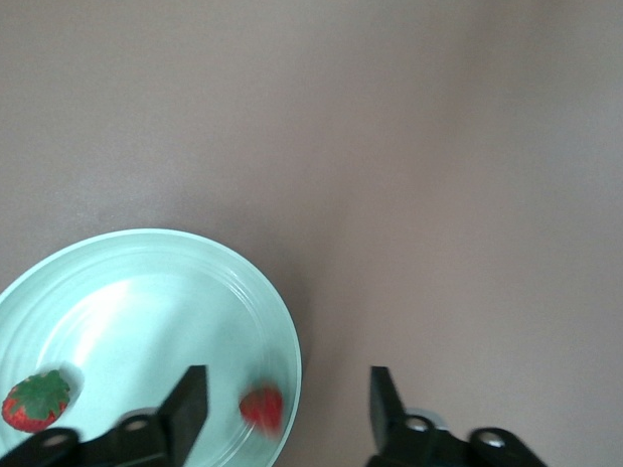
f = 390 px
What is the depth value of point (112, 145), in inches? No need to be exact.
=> Depth: 11 in.
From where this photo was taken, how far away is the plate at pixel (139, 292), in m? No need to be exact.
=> About 0.26 m.
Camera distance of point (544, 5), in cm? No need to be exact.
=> Estimated at 42 cm.
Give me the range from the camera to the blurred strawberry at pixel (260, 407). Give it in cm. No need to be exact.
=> Maybe 27 cm.
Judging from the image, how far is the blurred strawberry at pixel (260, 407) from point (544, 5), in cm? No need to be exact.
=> Somewhere around 50 cm.
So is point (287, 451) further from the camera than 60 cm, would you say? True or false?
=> false
